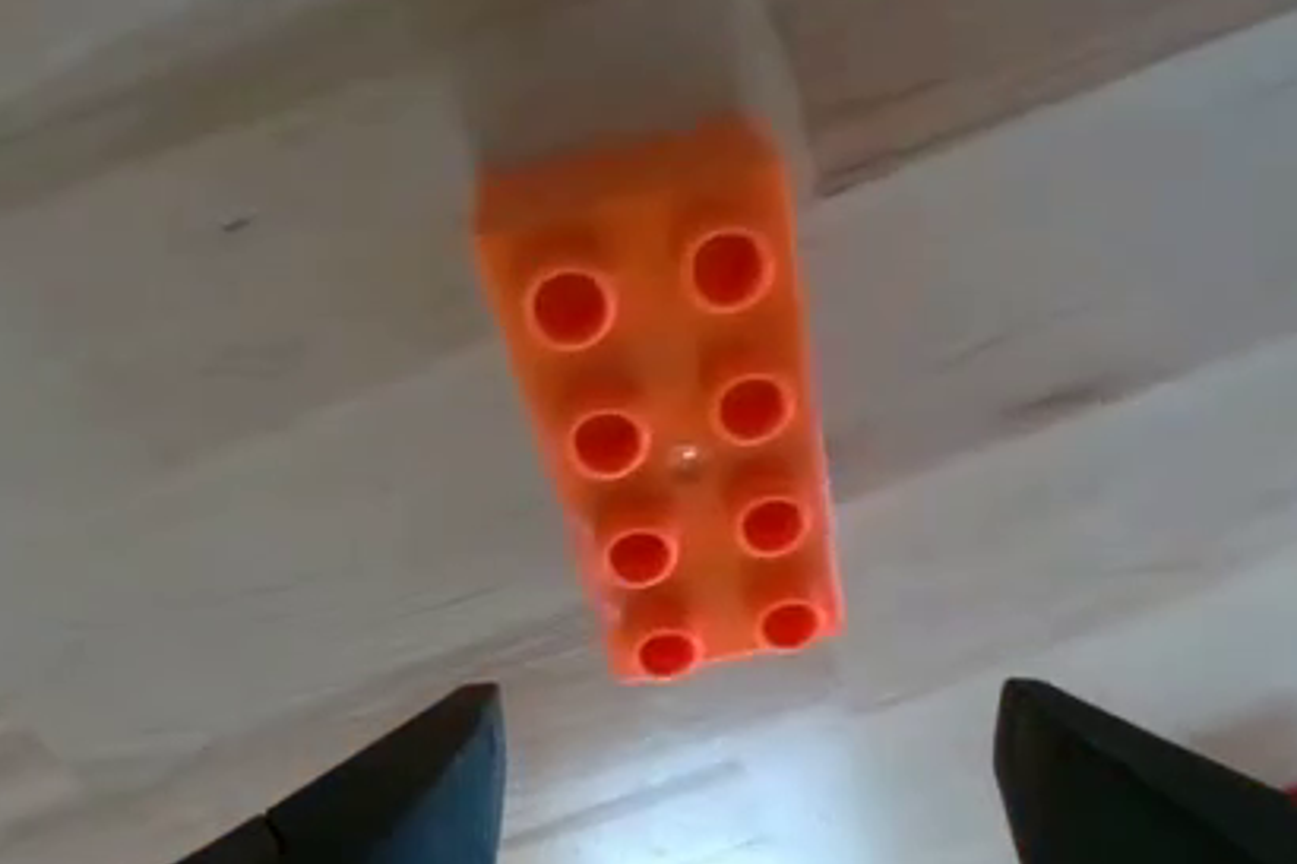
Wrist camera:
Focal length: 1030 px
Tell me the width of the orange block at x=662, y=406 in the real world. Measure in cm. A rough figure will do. 3 cm
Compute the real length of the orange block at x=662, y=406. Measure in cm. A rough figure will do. 6 cm
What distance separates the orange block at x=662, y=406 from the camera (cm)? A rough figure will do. 11 cm
